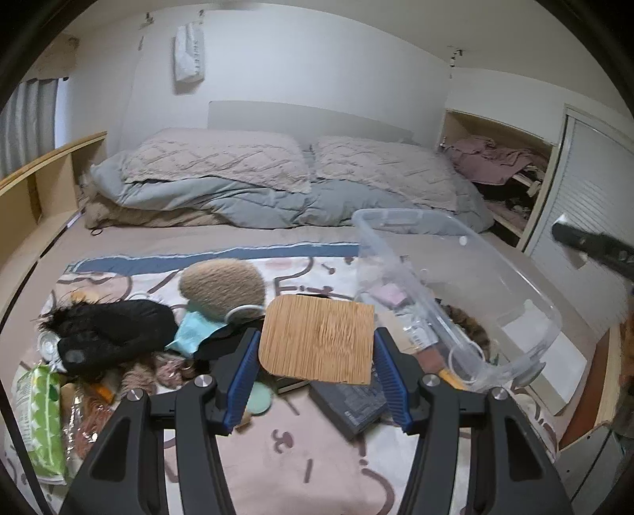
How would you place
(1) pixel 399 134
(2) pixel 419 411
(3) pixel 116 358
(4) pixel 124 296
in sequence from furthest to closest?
(1) pixel 399 134
(4) pixel 124 296
(3) pixel 116 358
(2) pixel 419 411

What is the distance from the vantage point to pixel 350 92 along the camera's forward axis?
3.296 ft

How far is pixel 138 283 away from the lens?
0.431m

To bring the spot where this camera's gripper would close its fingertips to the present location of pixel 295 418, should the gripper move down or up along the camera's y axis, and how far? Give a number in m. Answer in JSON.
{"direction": "down", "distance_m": 0.173}

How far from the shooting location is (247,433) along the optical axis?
0.268 m

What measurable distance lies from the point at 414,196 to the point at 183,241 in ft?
2.917

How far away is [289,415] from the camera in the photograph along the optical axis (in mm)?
303

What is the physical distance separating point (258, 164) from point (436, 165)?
83.3cm

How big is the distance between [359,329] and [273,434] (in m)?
0.264

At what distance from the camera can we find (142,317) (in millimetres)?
299

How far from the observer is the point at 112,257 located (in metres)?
0.483

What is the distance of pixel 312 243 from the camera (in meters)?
0.690

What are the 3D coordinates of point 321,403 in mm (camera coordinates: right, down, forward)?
(9, 187, 308)

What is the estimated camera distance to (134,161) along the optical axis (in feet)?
1.934

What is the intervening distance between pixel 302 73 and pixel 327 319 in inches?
49.11

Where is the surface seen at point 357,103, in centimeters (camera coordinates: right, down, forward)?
(22.7, -88.9, 105.3)

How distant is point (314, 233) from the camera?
0.779 m

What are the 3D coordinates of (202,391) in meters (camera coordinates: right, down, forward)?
(-0.037, 0.040, 0.068)

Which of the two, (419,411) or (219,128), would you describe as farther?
(219,128)

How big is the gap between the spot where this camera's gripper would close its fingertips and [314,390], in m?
0.219

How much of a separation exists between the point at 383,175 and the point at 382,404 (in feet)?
2.811

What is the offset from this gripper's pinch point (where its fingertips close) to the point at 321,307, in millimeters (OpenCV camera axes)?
(4, -17, -14)

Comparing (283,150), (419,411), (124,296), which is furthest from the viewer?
(283,150)

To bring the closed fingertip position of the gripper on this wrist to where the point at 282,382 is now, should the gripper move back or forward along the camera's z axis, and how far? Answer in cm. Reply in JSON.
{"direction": "forward", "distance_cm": 18.4}

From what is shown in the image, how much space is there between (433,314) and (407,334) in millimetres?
166

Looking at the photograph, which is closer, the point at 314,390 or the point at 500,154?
the point at 314,390

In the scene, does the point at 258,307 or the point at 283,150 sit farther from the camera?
the point at 283,150
